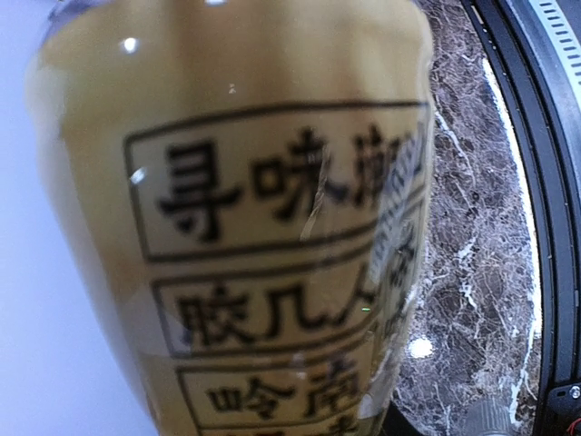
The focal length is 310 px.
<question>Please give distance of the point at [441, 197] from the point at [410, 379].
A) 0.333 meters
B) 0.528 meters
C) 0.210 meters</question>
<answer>C)</answer>
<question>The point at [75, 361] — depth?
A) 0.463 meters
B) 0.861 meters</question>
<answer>A)</answer>
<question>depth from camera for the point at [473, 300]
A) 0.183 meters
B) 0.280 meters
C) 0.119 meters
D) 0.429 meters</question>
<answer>B)</answer>
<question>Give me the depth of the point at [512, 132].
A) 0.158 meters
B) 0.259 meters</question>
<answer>B)</answer>
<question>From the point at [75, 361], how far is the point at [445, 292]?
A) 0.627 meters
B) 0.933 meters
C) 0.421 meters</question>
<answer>A)</answer>
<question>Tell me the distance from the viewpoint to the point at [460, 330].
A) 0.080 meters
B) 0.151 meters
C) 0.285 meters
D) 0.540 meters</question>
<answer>C)</answer>
